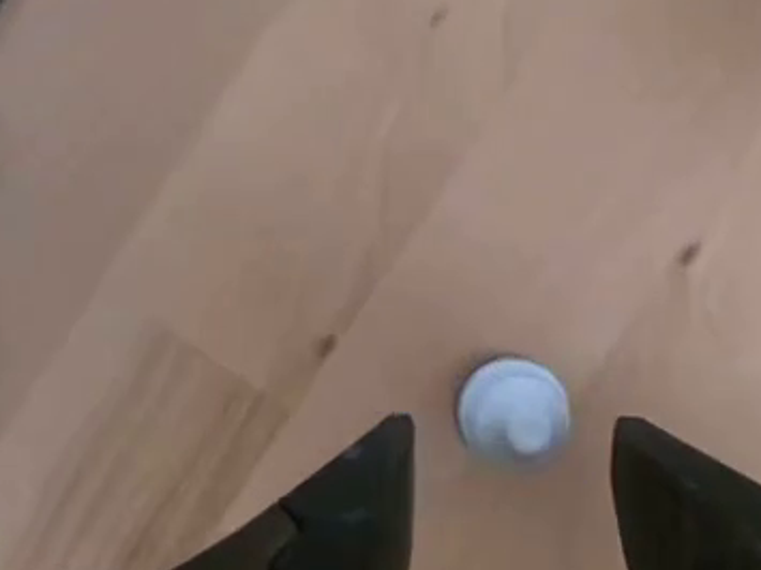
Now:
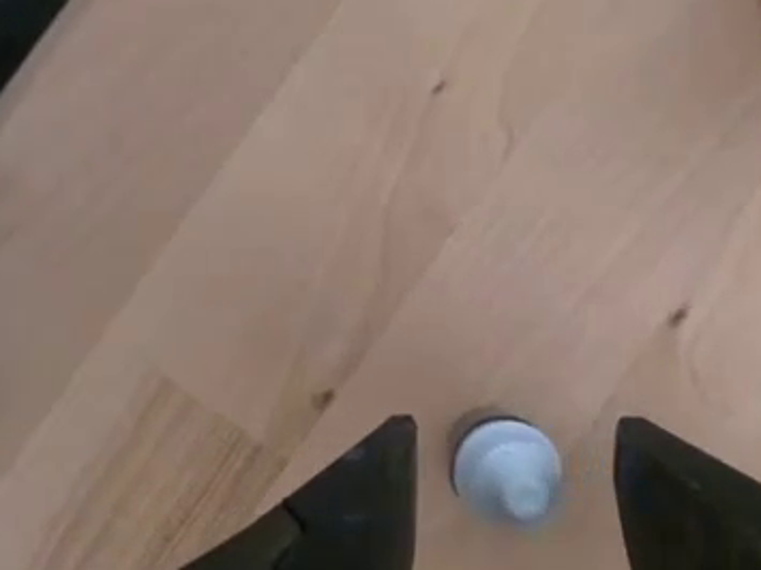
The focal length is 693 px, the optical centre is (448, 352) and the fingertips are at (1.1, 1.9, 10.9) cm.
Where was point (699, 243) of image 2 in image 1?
[710, 177]
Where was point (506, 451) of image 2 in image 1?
[511, 389]
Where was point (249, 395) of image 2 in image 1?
[249, 345]
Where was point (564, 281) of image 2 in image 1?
[570, 219]
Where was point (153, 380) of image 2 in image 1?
[150, 332]
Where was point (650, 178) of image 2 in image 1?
[660, 108]
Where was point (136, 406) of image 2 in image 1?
[134, 357]
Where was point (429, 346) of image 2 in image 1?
[432, 289]
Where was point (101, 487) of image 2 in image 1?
[101, 442]
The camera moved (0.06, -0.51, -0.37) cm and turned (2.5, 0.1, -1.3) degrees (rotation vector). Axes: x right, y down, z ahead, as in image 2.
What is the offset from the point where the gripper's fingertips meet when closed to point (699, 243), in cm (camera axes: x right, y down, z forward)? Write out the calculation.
Match in image 1: (710, 177)
Lens distortion: small
Corrected for the turn = (710, 177) rotated by (-2.5, -0.1, 1.3) degrees = (710, 215)
Parallax in y = 215 - 243 = -28 px
Pixels from centre = 215 - 352 = -137 px
Depth = (focal length * move down - pixels from centre * move ahead) / parallax = (693 * (-0.51) - (-137) * (-0.37)) / (-28) = (-353.43 - 50.69) / (-28) = -404.12 / (-28) = 14.4 cm
Right of the camera = (x - centre x) * depth / focal length = (699 - 448) * 14.4 / 693 = 5.2 cm
Down from the camera = (y - centre y) * depth / focal length = (243 - 352) * 14.4 / 693 = -2.3 cm
Offset = (right, down, depth) - fingertips = (5.2, -2.3, 14.4) - (1.1, 1.9, 10.9) = (4.1, -4.2, 3.5) cm
If I closed now, would that point be between the fingertips? no
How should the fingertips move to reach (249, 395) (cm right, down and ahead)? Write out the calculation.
Match in image 1: (249, 345)
Lens distortion: small
Corrected for the turn = (249, 345) rotated by (-2.5, -0.1, 1.3) degrees = (247, 371)
Parallax in y = 371 - 395 = -24 px
Pixels from centre = 371 - 352 = 19 px
Depth = (focal length * move down - pixels from centre * move ahead) / parallax = (693 * (-0.51) - 19 * (-0.37)) / (-24) = (-353.43 - (-7.03)) / (-24) = -346.4 / (-24) = 14.4 cm
Right of the camera = (x - centre x) * depth / focal length = (249 - 448) * 14.4 / 693 = -4.1 cm
Down from the camera = (y - centre y) * depth / focal length = (395 - 352) * 14.4 / 693 = 0.9 cm
Offset = (right, down, depth) - fingertips = (-4.1, 0.9, 14.4) - (1.1, 1.9, 10.9) = (-5.2, -1.0, 3.5) cm
If I closed now, would that point be between the fingertips? no
